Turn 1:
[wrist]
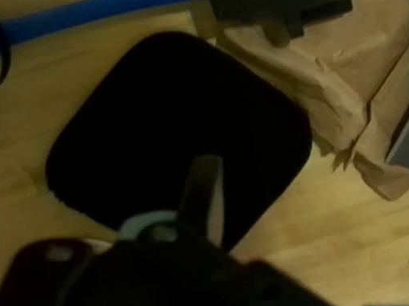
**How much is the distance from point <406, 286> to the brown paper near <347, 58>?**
230 millimetres

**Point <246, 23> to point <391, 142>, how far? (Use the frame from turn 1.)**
146 millimetres

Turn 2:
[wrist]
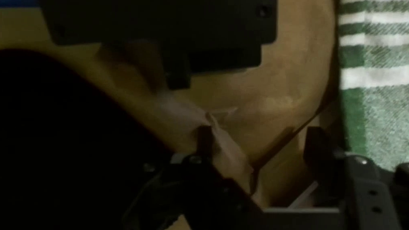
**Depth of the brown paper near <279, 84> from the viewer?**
167 millimetres

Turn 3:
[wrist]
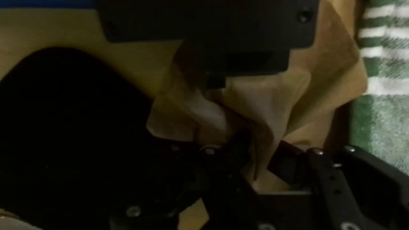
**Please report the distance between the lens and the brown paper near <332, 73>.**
137 millimetres

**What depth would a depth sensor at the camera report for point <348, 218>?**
72 millimetres

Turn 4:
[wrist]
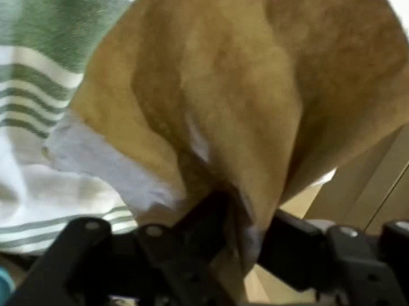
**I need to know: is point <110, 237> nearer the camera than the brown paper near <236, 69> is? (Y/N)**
Y

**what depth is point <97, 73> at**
146 millimetres

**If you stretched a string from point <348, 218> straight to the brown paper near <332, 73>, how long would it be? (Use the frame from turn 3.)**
91 millimetres

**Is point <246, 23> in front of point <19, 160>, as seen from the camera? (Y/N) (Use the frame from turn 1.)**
Y

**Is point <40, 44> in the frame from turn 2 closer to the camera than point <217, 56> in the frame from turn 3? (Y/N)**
N

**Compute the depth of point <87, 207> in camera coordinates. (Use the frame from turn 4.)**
370 millimetres

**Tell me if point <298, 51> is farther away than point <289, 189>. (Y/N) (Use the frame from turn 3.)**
Y

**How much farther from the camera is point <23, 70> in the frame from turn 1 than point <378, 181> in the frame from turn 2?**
306 millimetres

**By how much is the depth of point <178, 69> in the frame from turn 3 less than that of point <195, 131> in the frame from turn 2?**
32 millimetres

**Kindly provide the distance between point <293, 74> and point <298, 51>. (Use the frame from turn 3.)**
13 millimetres

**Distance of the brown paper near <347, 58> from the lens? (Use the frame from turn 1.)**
398 millimetres

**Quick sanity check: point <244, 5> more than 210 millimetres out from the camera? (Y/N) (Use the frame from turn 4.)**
N

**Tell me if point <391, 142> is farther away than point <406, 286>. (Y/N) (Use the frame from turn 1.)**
N

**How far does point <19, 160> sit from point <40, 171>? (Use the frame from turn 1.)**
16 millimetres

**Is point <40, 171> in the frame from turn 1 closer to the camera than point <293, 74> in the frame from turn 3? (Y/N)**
N

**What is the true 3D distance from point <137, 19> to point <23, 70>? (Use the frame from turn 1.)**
84 millimetres

